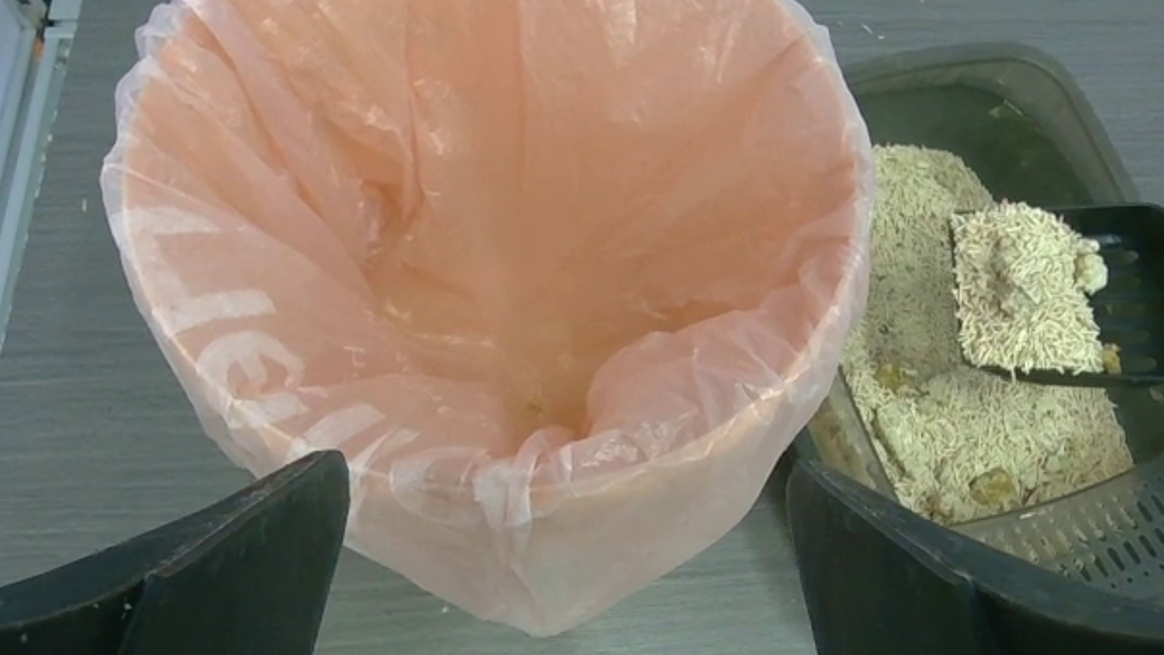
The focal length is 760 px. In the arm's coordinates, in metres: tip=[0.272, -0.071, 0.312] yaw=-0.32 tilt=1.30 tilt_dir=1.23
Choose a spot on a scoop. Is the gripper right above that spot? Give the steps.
Scoop: at (1143, 309)
Going straight down, the gripper lands at: (549, 529)
Offset right in the picture ≈ 0.307 m
Offset up in the picture ≈ 0.148 m
Picture right, in the arm's axes = (cos(yaw), sin(yaw)) = (cos(-0.32), sin(-0.32)) = (0.949, -0.315)
Picture up, in the arm's axes = (-sin(yaw), cos(yaw)) = (0.315, 0.949)
Move = offset right × picture right + offset up × picture up = 0.307 × (0.949, -0.315) + 0.148 × (0.315, 0.949) = (0.338, 0.044) m
Goal = tip + move = (0.272, -0.071) + (0.338, 0.044) = (0.610, -0.027) m
Distance to move = √(0.338² + 0.044²) = 0.341 m
Lined up (within 0.02 m)? 0.341 ≥ 0.02, so no
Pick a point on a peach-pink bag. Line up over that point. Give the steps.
Peach-pink bag: at (488, 207)
Going straight down, the gripper lands at: (549, 529)
Offset right in the picture ≈ -0.028 m
Offset up in the picture ≈ 0.191 m
Picture right, in the arm's axes = (cos(yaw), sin(yaw)) = (cos(-0.32), sin(-0.32)) = (0.949, -0.315)
Picture up, in the arm's axes = (-sin(yaw), cos(yaw)) = (0.315, 0.949)
Move = offset right × picture right + offset up × picture up = -0.028 × (0.949, -0.315) + 0.191 × (0.315, 0.949) = (0.034, 0.190) m
Goal = tip + move = (0.272, -0.071) + (0.034, 0.190) = (0.306, 0.119) m
Distance to move = √(0.034² + 0.190²) = 0.193 m
Already lined up (within 0.02 m)? 0.193 ≥ 0.02, so no
